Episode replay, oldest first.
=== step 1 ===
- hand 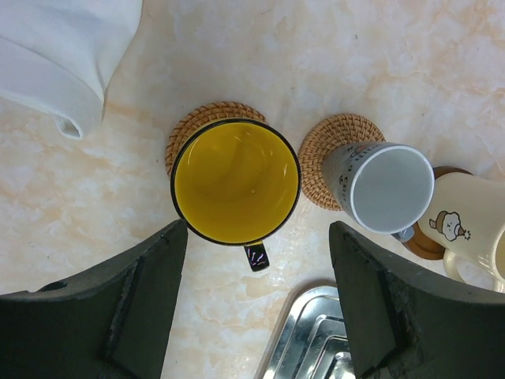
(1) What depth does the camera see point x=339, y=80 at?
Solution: 11.7 inches
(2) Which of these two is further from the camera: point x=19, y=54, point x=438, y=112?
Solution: point x=438, y=112
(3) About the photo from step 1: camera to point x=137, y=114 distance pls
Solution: 10.7 inches
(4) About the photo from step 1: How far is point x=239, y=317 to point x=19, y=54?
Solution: 12.1 inches
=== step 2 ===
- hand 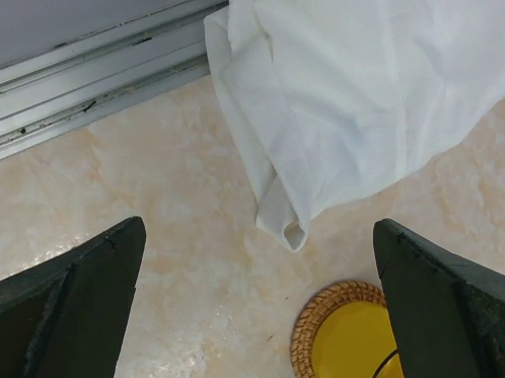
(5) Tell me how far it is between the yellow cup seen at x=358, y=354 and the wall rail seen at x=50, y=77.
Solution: 11.3 inches
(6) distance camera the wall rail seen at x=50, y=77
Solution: 10.9 inches
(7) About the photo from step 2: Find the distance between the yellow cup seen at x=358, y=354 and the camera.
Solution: 10.7 inches
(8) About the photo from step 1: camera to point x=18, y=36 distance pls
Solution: 8.8 inches
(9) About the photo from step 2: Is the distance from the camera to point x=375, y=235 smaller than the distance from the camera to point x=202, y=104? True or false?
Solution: true
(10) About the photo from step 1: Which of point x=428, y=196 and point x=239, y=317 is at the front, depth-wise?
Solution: point x=428, y=196
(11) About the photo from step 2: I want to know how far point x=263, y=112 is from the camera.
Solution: 11.0 inches
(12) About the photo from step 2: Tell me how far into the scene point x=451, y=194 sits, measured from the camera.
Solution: 14.6 inches
